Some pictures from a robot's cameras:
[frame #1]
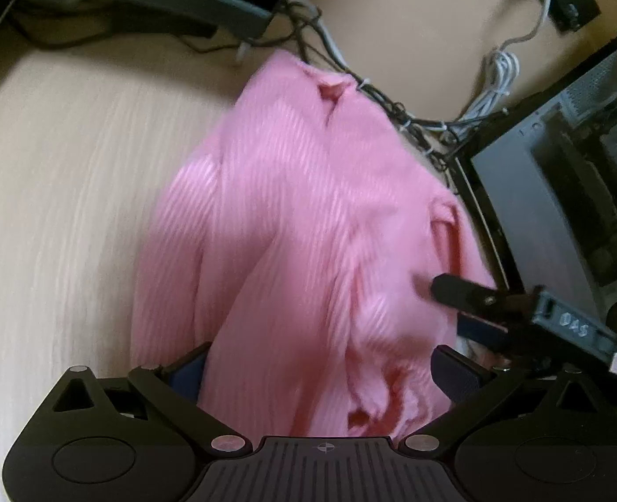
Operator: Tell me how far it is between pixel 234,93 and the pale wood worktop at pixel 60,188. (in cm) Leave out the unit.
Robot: 17.1
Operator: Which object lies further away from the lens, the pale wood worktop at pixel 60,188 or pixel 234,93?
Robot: pixel 234,93
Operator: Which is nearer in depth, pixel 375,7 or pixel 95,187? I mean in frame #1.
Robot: pixel 95,187
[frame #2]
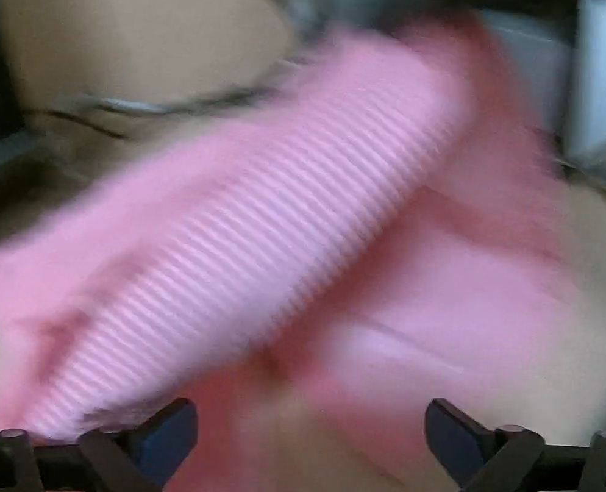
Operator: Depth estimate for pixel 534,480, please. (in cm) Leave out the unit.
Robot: 7.5
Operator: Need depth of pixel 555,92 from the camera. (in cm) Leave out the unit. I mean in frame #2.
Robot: 31.0
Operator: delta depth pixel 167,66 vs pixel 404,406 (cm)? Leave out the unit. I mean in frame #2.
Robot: 33.3
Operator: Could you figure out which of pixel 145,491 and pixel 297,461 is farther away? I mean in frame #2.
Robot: pixel 297,461
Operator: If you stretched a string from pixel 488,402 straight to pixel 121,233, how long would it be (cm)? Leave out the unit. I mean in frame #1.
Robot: 17.5
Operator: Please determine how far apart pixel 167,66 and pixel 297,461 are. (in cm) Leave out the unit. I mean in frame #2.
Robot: 50.6
